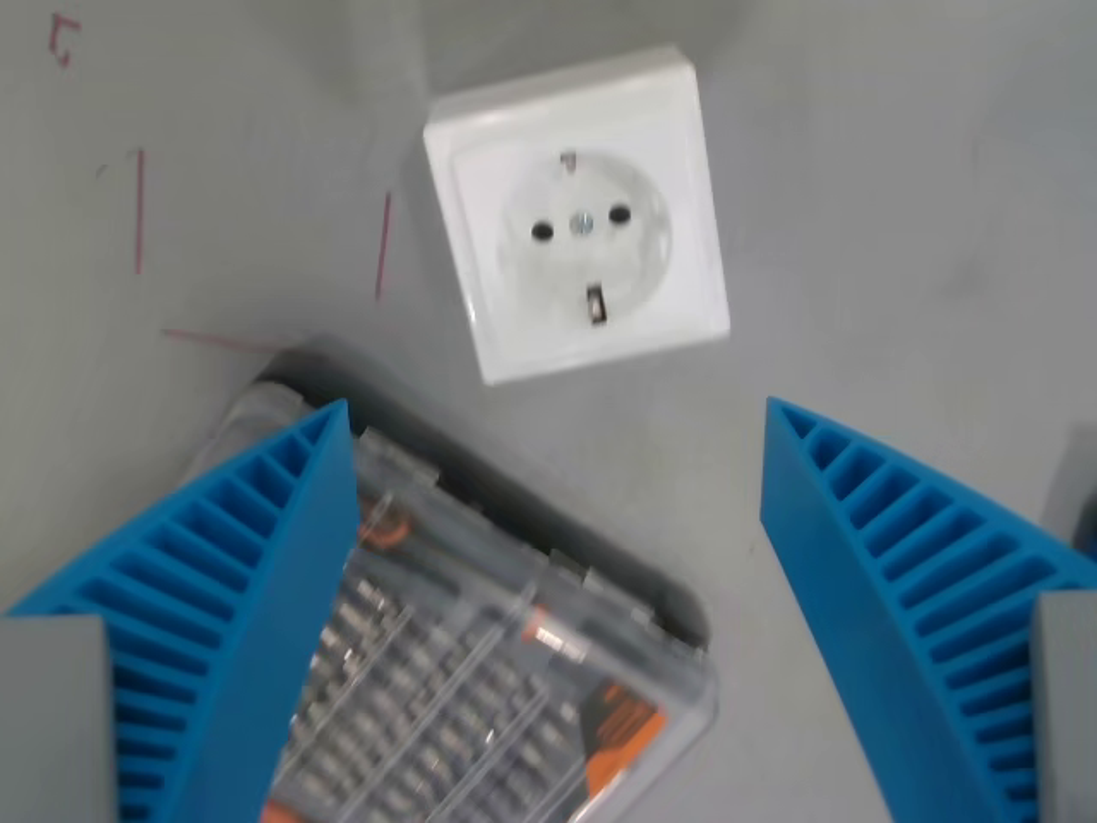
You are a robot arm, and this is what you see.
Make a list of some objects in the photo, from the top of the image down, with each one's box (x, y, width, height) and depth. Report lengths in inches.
- white power socket: [425, 48, 305, 336]; 9.8 in
- black object: [259, 338, 451, 310]; 11.8 in
- transparent plastic case: [190, 384, 526, 439]; 12.6 in

